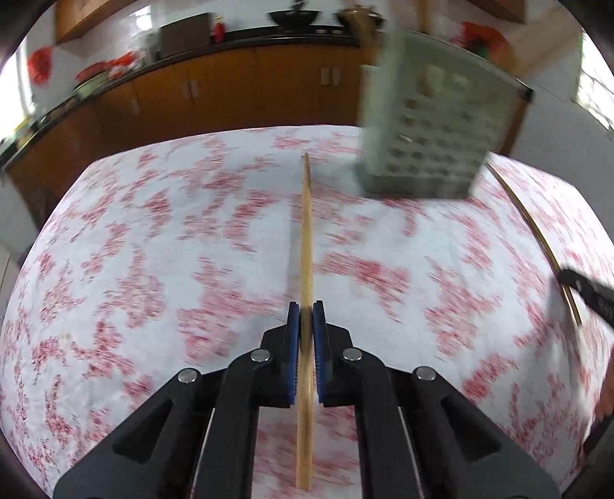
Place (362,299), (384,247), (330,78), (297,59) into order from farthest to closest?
(330,78) > (297,59) > (384,247) > (362,299)

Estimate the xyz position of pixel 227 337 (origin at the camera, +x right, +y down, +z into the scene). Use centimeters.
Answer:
(-4.4, 4.9, 12.0)

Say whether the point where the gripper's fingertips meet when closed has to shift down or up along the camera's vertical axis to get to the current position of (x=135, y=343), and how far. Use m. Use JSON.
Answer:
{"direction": "down", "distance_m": 0.024}

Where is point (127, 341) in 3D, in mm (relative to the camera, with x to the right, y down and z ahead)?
(-115, 59, 111)

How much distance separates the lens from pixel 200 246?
0.160m

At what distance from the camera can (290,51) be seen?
881 mm

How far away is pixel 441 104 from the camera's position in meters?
0.126

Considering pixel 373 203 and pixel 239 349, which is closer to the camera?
pixel 239 349

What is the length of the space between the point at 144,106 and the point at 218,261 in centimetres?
150.3

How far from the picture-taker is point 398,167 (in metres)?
0.174

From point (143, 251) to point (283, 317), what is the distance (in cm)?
12.5

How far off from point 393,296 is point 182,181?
0.717 ft

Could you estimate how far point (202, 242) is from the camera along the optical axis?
0.535 ft

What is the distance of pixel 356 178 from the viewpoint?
0.213 metres

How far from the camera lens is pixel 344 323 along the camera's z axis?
0.128 meters

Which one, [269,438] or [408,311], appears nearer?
[269,438]

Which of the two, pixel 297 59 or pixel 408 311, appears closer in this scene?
pixel 408 311

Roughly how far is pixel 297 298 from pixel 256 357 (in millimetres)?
65

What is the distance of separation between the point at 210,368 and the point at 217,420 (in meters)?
0.072

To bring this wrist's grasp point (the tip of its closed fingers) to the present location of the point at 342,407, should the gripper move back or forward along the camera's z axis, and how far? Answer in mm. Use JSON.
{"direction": "back", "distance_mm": 32}

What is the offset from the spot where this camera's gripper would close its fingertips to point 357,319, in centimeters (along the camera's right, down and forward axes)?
(3.0, 0.5, -0.1)

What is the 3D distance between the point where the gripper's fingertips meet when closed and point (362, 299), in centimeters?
3.5

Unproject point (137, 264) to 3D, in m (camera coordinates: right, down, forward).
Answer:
(-0.130, 0.011, 0.148)

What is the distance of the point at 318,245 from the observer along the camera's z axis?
0.533 ft

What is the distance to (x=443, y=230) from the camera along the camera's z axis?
17.5cm

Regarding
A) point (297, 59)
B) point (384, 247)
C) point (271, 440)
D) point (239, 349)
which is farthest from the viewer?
point (297, 59)

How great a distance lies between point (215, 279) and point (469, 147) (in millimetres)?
227
